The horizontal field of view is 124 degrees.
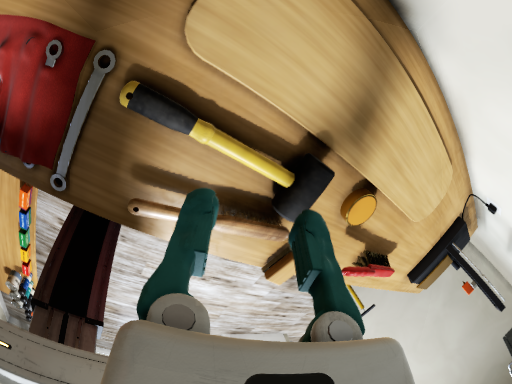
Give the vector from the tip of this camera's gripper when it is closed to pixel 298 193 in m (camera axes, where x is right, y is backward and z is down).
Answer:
(0.062, -0.218, -0.012)

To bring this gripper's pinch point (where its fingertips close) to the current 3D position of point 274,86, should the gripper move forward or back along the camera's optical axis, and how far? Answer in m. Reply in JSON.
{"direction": "forward", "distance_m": 0.162}

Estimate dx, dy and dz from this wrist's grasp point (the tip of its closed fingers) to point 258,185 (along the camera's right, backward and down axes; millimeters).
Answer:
(4, -253, -24)

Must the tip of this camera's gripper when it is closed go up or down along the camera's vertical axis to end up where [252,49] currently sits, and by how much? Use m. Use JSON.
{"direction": "up", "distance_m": 0.186}

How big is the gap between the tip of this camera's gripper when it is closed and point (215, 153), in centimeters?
22.2

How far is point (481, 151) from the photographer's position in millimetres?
411

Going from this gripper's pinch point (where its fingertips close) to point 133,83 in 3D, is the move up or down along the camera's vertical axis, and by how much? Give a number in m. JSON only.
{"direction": "up", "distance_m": 0.139}

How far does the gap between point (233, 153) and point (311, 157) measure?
11.4 cm

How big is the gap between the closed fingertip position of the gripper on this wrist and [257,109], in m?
0.224

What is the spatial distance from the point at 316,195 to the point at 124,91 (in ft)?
0.963

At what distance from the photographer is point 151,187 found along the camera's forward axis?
0.325 metres

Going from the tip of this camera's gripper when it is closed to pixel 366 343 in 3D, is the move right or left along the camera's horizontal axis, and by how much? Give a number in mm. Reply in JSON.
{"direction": "right", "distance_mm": 28}

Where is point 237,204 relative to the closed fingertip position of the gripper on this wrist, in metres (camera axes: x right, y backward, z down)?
(-0.030, -0.262, 0.007)

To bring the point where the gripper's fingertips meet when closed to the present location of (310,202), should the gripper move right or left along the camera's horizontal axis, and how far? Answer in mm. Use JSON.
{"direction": "right", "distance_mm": 82}

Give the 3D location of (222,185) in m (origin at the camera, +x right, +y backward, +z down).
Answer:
(-0.051, -0.357, -0.010)

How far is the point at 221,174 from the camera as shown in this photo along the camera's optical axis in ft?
1.138

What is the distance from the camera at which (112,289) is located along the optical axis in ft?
5.373

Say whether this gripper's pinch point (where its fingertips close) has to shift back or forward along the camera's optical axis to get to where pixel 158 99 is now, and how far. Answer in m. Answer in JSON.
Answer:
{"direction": "forward", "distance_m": 0.121}

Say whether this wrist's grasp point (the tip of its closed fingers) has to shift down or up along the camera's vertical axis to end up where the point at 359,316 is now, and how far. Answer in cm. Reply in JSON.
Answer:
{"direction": "down", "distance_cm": 3.2}
